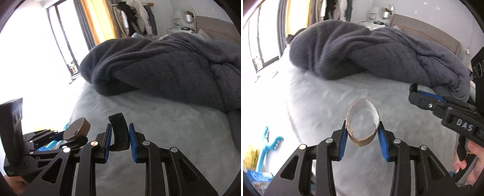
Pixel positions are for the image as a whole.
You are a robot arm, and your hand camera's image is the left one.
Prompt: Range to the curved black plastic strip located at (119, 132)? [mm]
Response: 106 mm, roughly.

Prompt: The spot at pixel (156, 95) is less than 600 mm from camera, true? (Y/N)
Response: Y

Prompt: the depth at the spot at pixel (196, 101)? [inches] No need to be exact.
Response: 8 in or so.

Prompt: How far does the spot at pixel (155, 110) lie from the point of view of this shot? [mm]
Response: Its depth is about 243 mm.

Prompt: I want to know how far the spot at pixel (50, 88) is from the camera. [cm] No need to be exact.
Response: I'd estimate 123 cm.

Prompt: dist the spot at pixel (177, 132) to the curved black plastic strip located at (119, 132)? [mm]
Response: The distance is about 152 mm.

